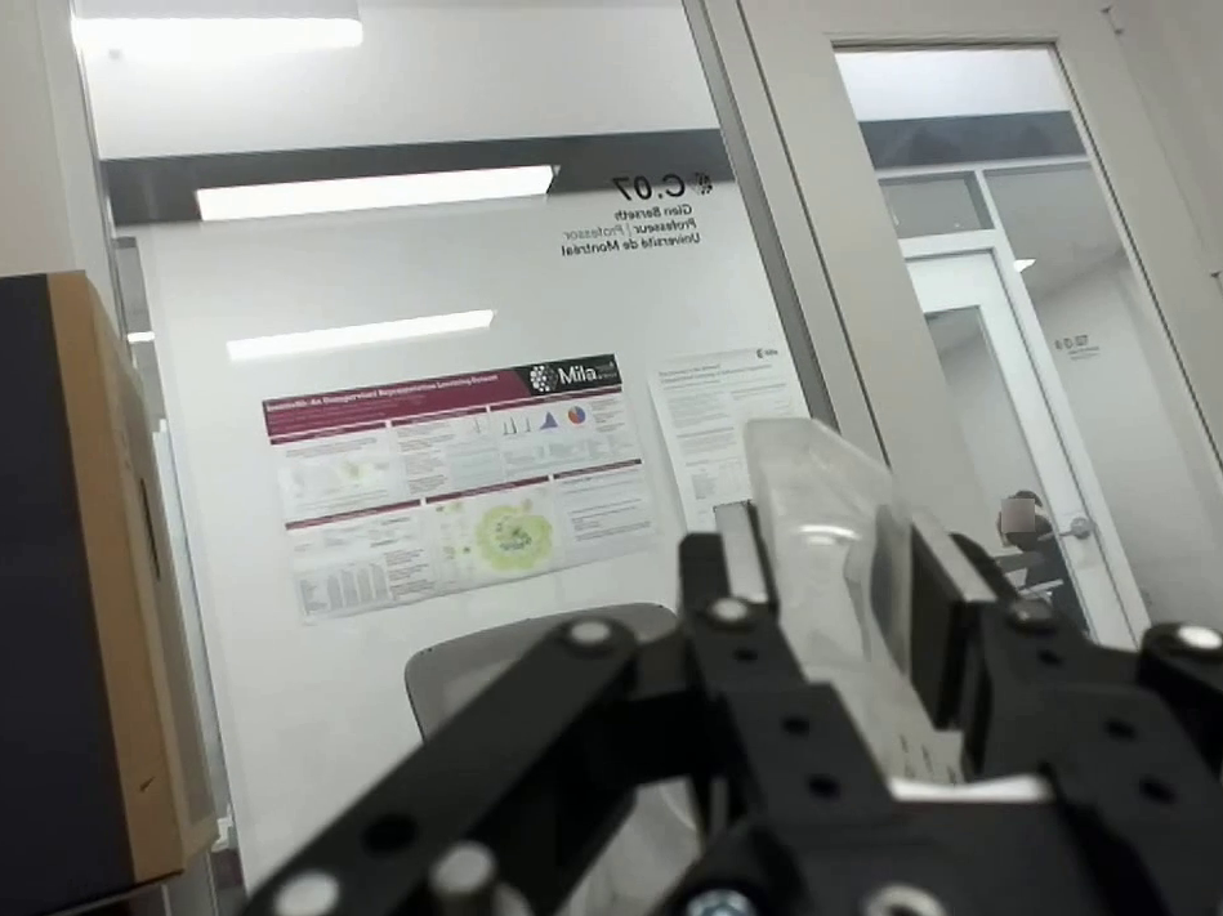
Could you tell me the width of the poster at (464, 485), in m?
0.478
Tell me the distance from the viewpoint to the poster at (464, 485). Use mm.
2128
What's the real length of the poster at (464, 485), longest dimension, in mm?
800
